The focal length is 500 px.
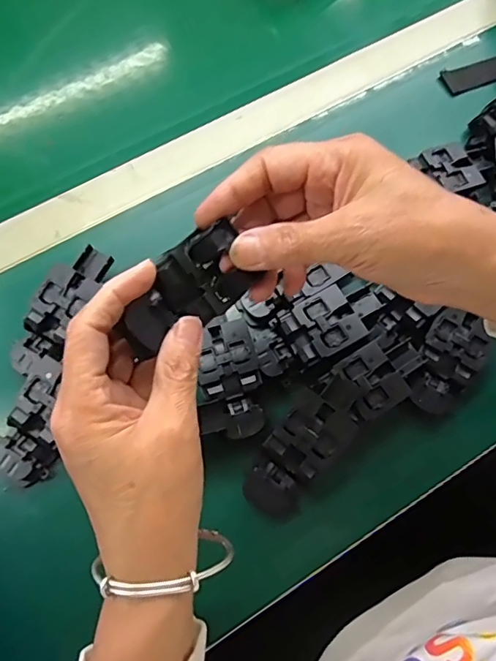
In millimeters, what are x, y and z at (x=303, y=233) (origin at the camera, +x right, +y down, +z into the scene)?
(26, -46, 235)

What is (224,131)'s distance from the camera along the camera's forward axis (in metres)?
0.43

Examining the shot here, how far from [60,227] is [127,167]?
0.07 metres

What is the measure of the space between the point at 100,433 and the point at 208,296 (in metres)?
0.09

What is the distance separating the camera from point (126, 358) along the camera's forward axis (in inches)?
10.52

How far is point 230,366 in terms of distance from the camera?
0.34 meters

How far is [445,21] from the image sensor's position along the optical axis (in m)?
0.47

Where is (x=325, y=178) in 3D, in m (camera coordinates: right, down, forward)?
(0.037, -0.073, 0.238)

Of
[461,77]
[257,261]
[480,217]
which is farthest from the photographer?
[461,77]

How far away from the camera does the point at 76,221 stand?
0.40 metres

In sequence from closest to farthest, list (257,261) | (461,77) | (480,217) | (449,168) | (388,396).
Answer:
(480,217) < (257,261) < (388,396) < (449,168) < (461,77)

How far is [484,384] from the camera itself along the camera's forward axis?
13.43 inches

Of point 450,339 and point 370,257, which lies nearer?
point 370,257

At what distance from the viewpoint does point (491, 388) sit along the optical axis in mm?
340

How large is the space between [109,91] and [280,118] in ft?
0.52

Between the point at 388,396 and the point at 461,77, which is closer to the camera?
the point at 388,396

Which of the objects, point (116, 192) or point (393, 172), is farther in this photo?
point (116, 192)

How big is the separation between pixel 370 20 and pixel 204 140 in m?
0.23

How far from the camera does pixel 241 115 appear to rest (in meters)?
0.43

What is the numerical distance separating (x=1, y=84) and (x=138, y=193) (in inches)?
35.39

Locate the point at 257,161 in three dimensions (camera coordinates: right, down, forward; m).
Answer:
(0.004, -0.083, 0.244)

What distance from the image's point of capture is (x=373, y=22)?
1.649 ft

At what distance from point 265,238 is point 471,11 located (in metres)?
0.40
